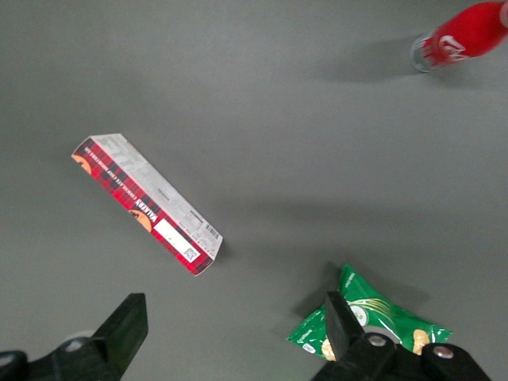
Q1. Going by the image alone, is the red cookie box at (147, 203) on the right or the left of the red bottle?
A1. Left

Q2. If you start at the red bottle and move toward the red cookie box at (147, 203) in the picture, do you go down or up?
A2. Down

